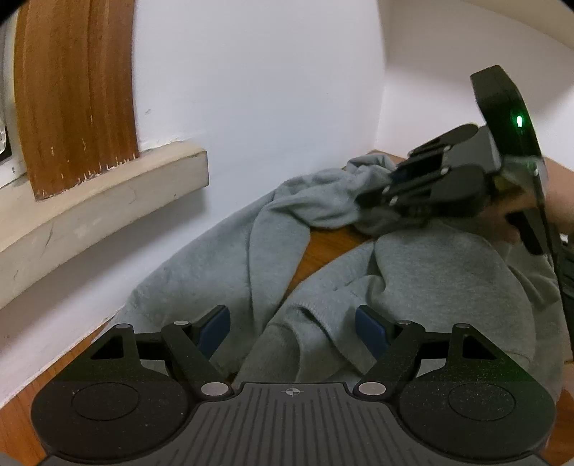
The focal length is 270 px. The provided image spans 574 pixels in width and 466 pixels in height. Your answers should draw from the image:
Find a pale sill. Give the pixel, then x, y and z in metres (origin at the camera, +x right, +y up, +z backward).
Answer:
(108, 190), at (-0.077, 0.022, -0.091)

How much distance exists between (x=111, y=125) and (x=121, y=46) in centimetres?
3.8

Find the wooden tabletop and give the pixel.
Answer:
(323, 247)

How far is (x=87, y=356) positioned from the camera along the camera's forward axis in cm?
6.2

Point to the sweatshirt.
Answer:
(431, 283)

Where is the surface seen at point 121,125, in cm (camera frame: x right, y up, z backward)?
(-8.0, 5.5, -9.7)

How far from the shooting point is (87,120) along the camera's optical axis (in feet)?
0.267

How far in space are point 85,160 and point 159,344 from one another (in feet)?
0.281

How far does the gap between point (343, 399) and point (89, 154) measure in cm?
13.2

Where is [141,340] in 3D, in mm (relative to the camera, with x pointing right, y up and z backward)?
(-55, -35, -82)

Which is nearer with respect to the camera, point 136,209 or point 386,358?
point 386,358

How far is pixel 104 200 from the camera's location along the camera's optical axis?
0.091 m

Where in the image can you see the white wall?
(258, 90)

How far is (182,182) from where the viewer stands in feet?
0.413

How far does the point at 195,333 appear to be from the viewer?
0.099m

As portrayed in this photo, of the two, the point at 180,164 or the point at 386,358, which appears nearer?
the point at 386,358

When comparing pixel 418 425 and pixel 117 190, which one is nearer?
pixel 418 425

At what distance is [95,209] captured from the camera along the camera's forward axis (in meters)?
0.088

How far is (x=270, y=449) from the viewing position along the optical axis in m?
0.039

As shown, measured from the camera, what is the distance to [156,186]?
11.3 cm

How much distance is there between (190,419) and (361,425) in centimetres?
3.7
